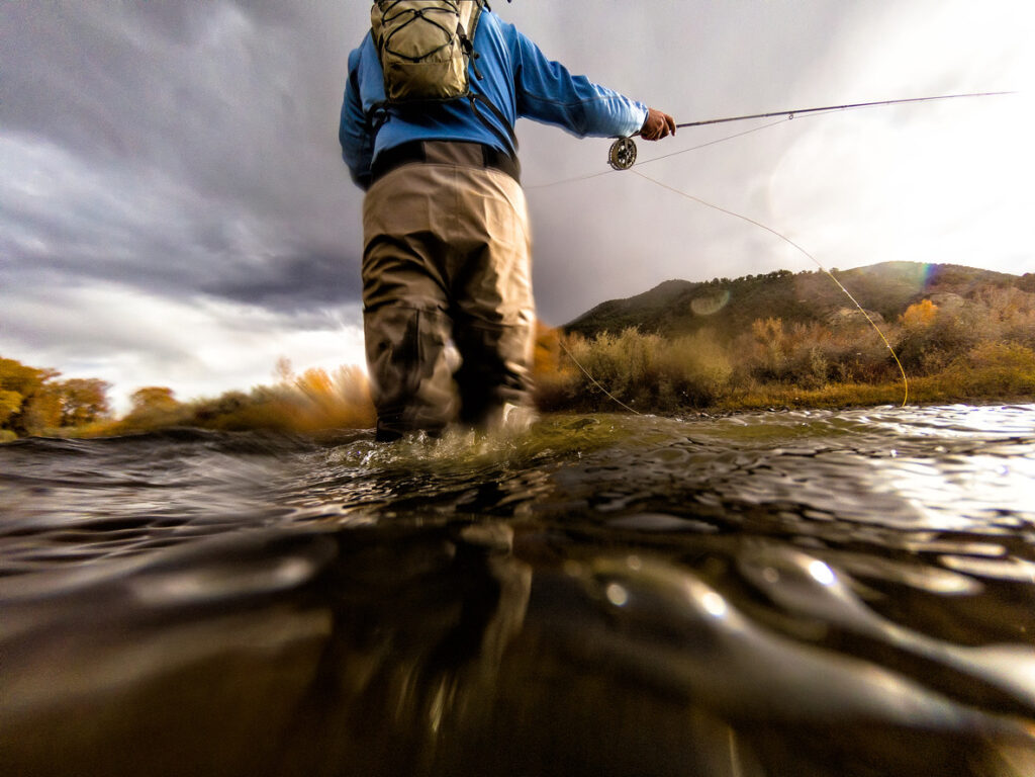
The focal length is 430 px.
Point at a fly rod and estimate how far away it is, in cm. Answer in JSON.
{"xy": [630, 148], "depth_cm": 171.4}
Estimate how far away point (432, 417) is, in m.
0.949
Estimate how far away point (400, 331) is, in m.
0.945
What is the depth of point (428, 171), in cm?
97.0
